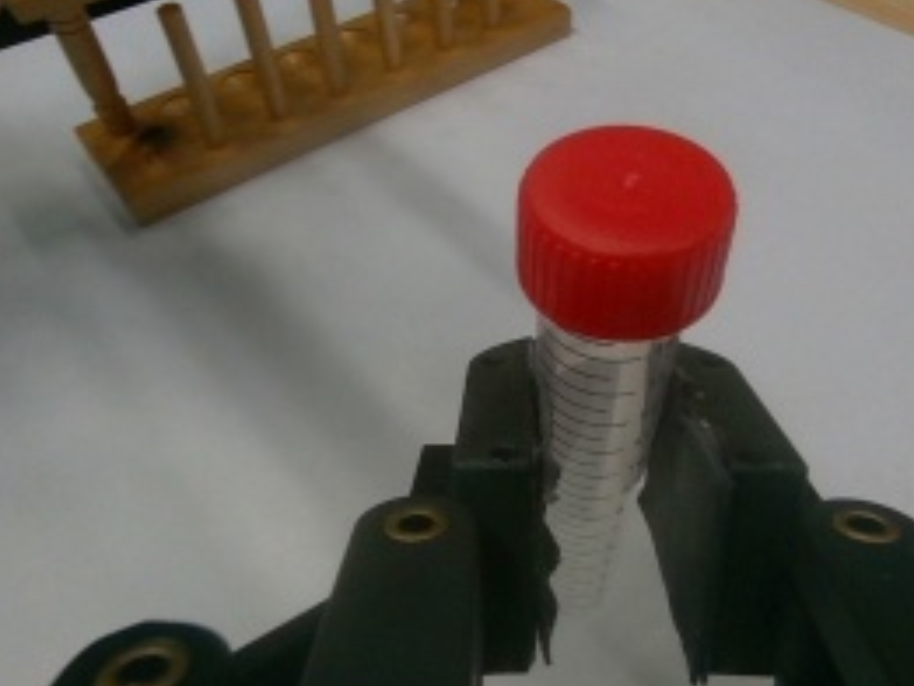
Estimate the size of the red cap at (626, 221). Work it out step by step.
True span ≈ 2.0 cm
Edge pixels: (626, 127), (626, 337)
Apparent span = 337 - 127 = 210 px
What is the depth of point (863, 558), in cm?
6.6
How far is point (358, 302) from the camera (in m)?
0.287
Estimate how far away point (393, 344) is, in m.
0.273
